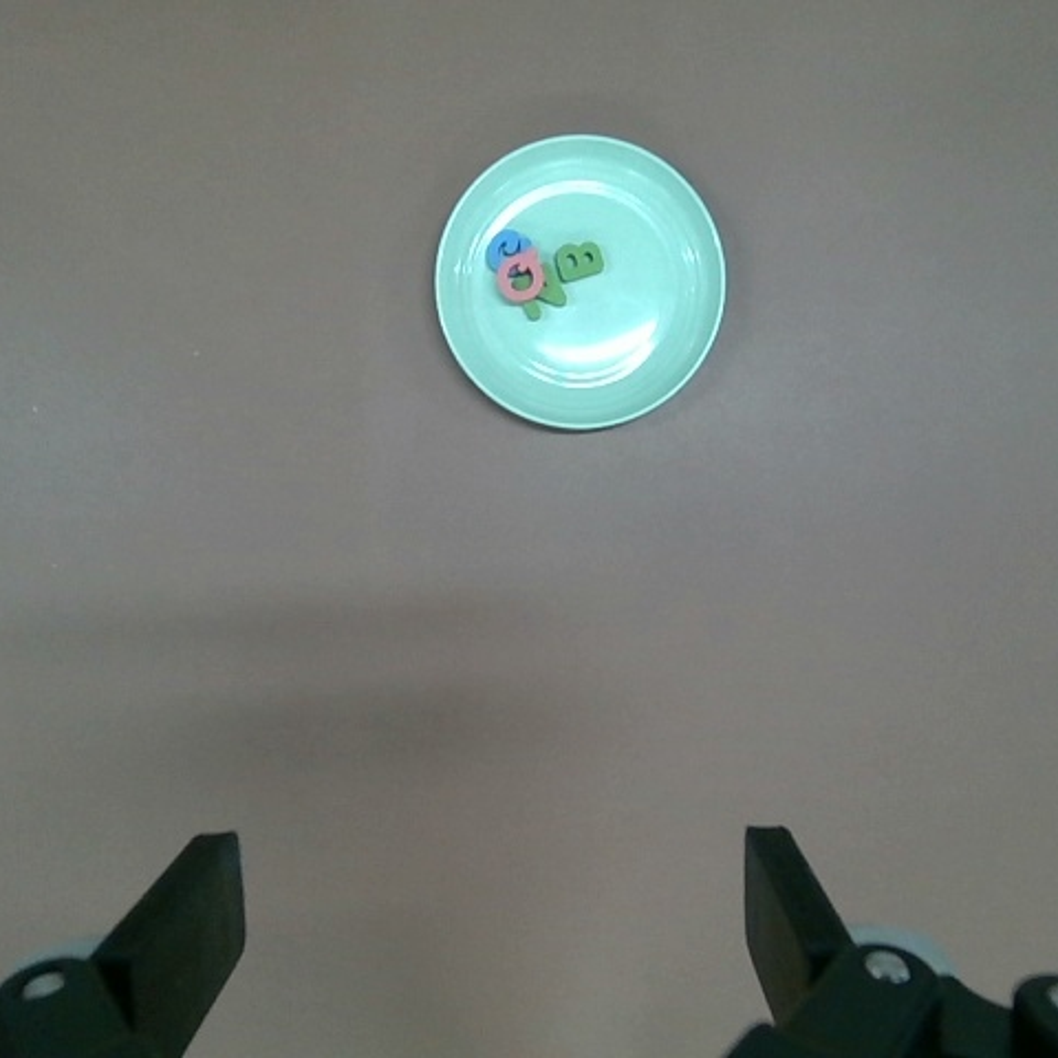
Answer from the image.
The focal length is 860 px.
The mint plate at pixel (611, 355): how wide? Something like 198 millimeters.
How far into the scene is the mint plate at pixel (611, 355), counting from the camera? About 601 millimeters.
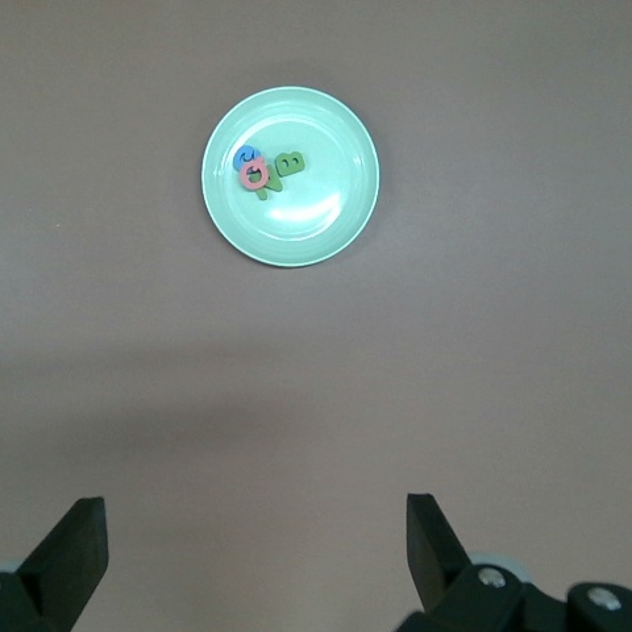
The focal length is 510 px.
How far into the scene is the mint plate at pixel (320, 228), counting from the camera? About 587 millimeters.
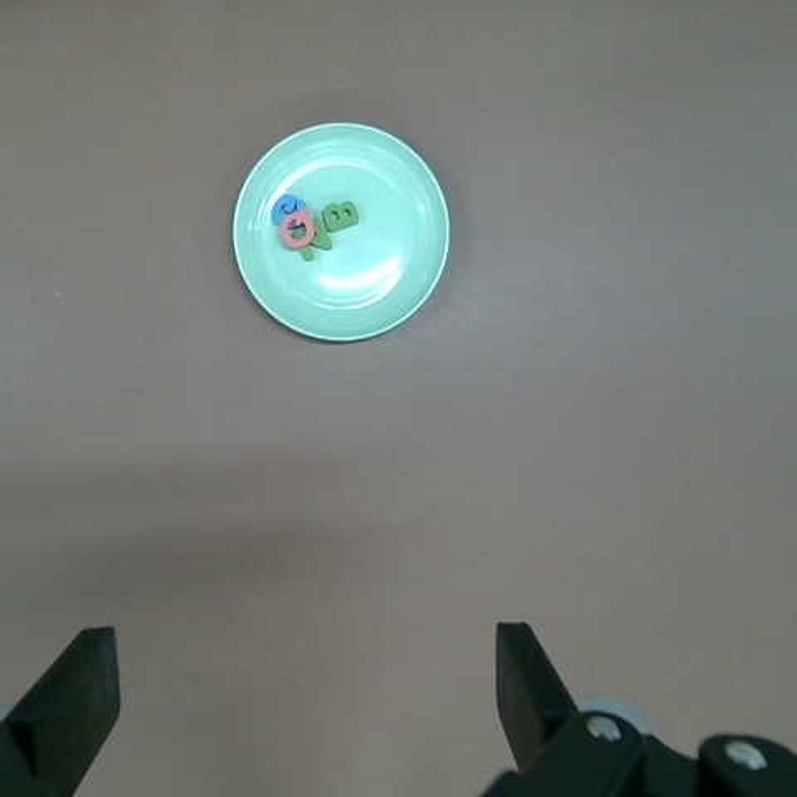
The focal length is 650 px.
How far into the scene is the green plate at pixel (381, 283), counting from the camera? About 607 millimeters.
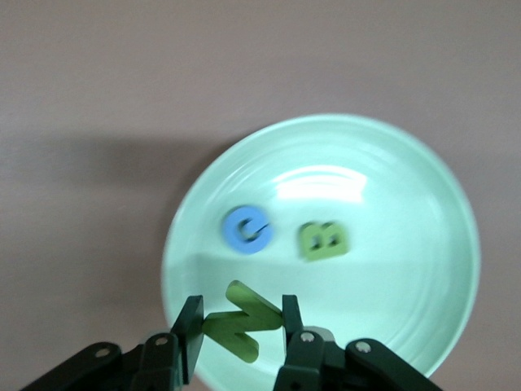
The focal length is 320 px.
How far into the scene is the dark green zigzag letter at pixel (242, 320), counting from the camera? About 141 millimeters.
